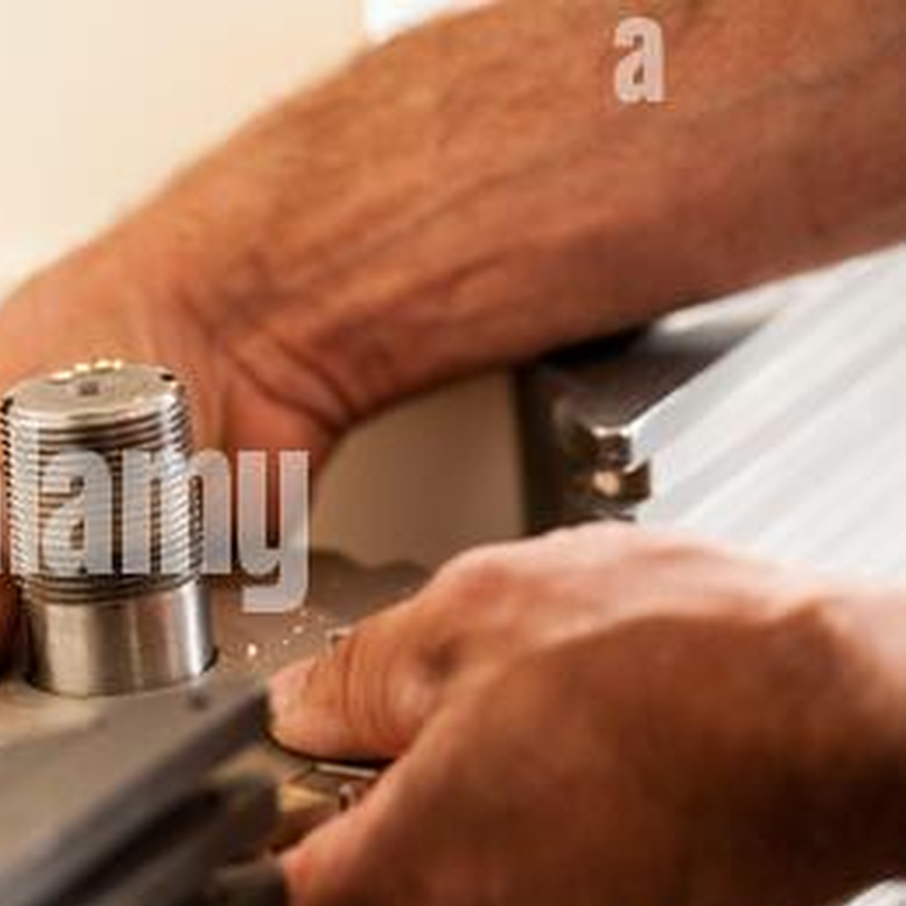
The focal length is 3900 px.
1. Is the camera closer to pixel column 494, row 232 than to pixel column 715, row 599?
no
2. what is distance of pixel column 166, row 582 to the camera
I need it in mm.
approx. 758 millimeters
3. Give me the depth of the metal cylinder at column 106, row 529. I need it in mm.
approx. 747 millimeters
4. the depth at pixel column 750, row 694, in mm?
approx. 694 millimeters
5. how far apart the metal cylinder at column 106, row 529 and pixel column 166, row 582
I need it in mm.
approx. 19 millimeters
